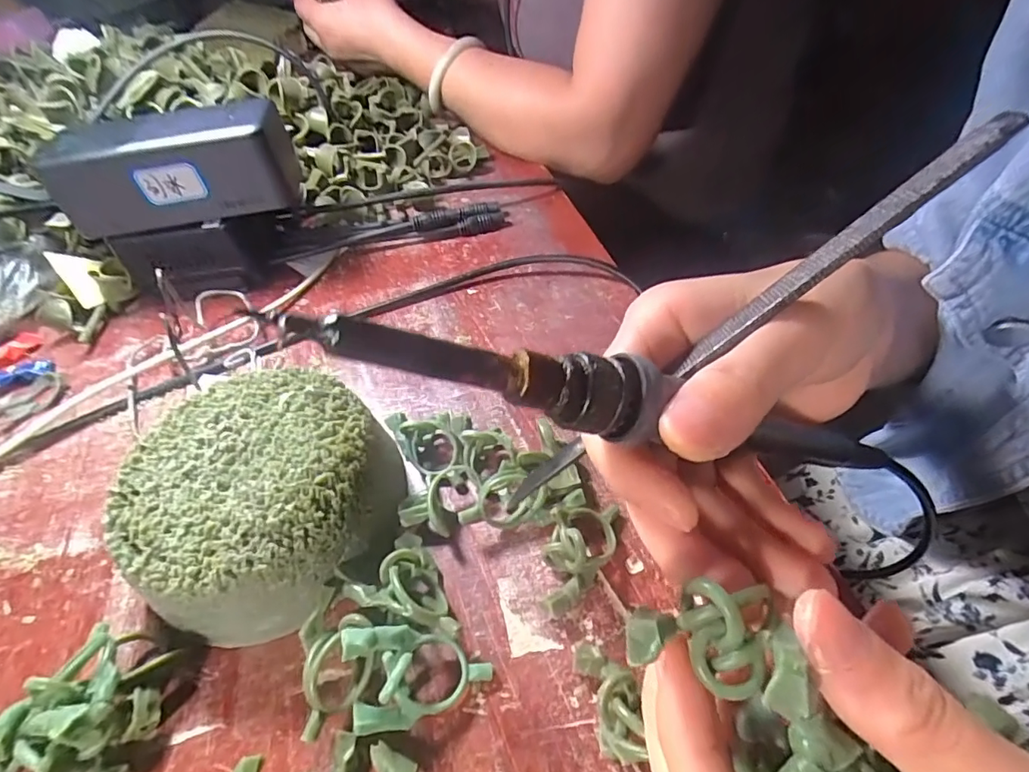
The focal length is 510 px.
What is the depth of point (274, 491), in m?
0.191
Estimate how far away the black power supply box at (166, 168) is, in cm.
31.4
